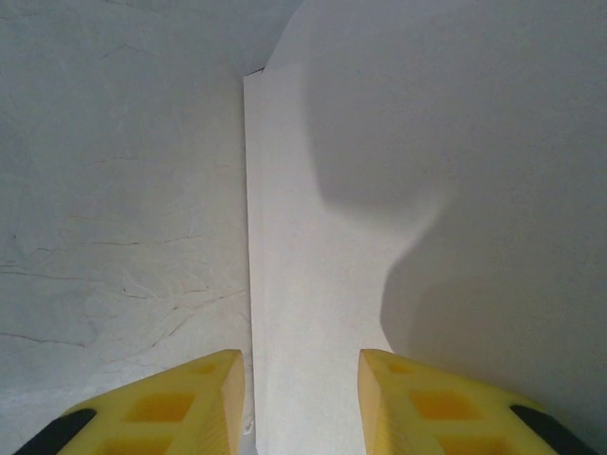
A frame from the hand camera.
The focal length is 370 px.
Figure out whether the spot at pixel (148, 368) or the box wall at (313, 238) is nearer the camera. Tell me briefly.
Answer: Going with the box wall at (313, 238).
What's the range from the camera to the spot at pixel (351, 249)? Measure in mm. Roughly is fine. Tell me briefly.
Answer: About 114 mm.
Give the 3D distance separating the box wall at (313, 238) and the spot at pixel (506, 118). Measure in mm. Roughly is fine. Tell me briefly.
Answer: Estimated: 77 mm.
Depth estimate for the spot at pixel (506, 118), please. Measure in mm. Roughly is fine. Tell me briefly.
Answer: Depth: 68 mm.
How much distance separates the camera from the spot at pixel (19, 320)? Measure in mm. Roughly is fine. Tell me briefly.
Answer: That's 133 mm.
